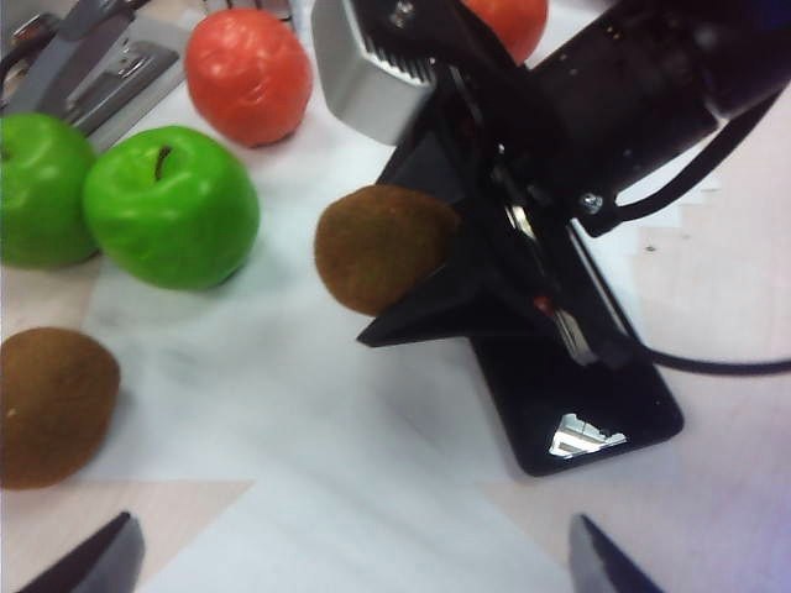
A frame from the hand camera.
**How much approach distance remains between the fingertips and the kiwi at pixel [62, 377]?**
4.9 inches

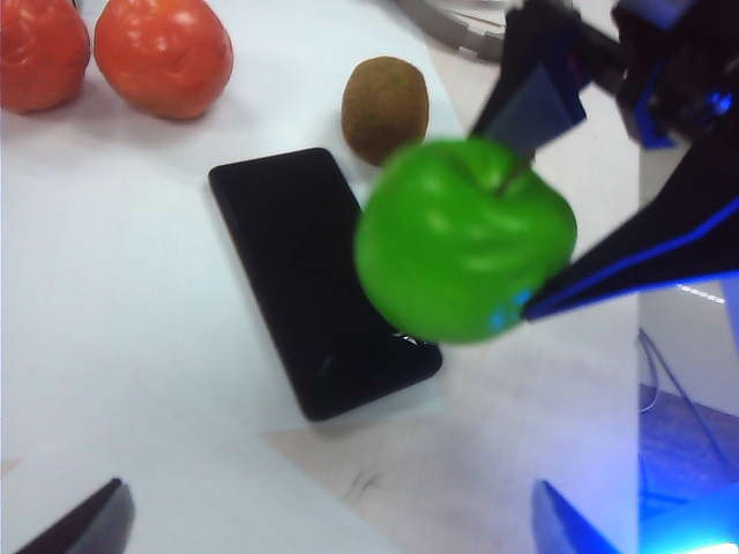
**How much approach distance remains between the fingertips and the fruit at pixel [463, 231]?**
3.8 inches

